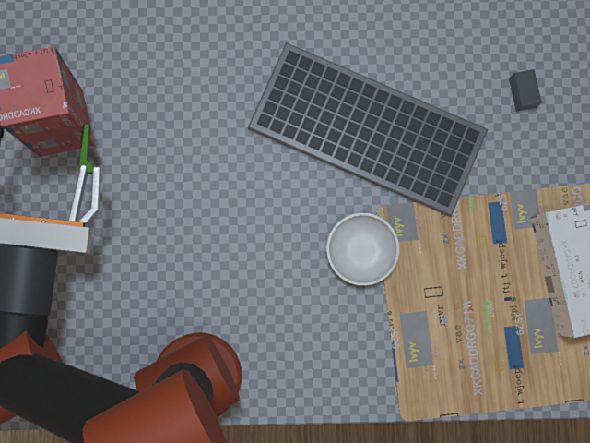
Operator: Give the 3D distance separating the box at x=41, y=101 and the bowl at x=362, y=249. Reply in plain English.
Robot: 46.0 cm or so.
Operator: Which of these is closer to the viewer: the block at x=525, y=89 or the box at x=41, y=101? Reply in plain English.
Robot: The box is closest.
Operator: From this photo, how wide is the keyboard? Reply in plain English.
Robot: About 13.1 cm, judging by the image.
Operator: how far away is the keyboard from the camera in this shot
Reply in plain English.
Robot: Close to 107.3 cm.
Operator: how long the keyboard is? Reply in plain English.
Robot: It measures roughly 30.0 cm.
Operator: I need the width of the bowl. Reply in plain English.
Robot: Around 9.5 cm across.
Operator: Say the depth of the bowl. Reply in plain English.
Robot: Looks like 107.1 cm.
